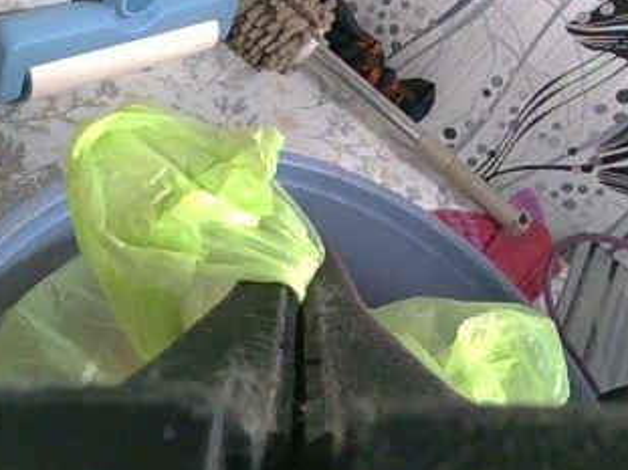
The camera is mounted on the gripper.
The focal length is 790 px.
### What's the distance from my viewpoint to the surface at (x=433, y=45)? Use inches.
32.9 inches.

### Tell me the distance between the surface at (x=606, y=333) and the surface at (x=43, y=73). Use inches.
23.3 inches.

### What is the depth value of the surface at (x=47, y=150)? Use inches.
22.3 inches.

### Could you figure out which of the surface at (x=445, y=115) and the surface at (x=43, y=73) is farther away?
The surface at (x=445, y=115).

### Depth reading at the surface at (x=140, y=11)? Use inches.
23.6 inches.

### What distance separates the surface at (x=15, y=107) from the camera? Use inches.
22.4 inches.

